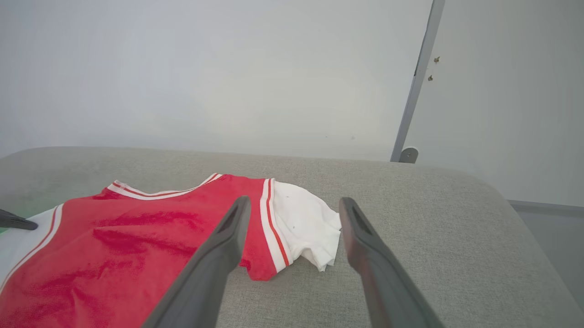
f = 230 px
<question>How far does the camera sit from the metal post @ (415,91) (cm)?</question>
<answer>Around 48.8 centimeters.</answer>
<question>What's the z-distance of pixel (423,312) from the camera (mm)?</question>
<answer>I'd say 57 millimeters.</answer>
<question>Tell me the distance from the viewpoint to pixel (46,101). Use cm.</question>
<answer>Pixel (46,101) sits about 59.3 centimeters away.</answer>
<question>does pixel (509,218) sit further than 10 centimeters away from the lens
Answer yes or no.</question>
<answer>yes</answer>
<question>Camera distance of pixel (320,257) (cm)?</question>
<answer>23.1 centimeters.</answer>
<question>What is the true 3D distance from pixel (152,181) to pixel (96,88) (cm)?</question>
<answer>It's about 39.2 centimeters.</answer>
